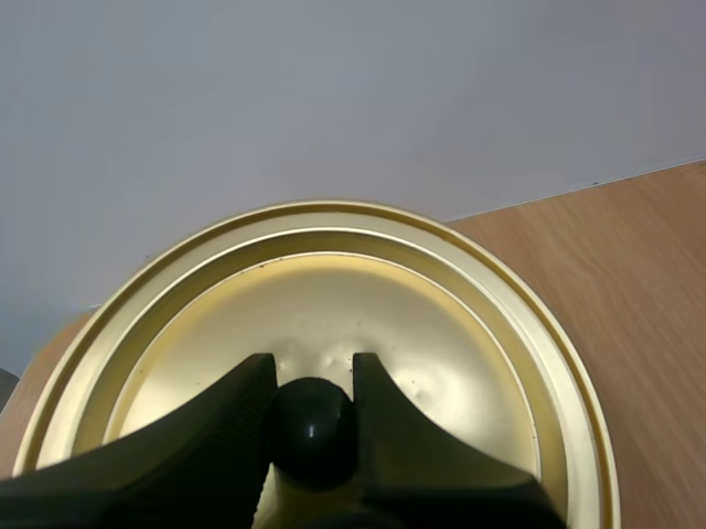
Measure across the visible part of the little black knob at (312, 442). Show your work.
True size ≈ 2.8 cm
Edge pixels: (312, 377), (312, 489)
Apparent size = 489 - 377 = 112 px
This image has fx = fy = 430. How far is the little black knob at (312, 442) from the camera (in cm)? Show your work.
Depth = focal length · true size / apparent size = 430 · 2.8 / 112 = 10.8 cm
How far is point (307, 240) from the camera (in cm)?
16.2
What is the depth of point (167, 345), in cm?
15.1
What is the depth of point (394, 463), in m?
0.060
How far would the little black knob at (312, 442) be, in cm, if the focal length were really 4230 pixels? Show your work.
Depth = focal length · true size / apparent size = 4230 · 2.8 / 112 = 105.8 cm
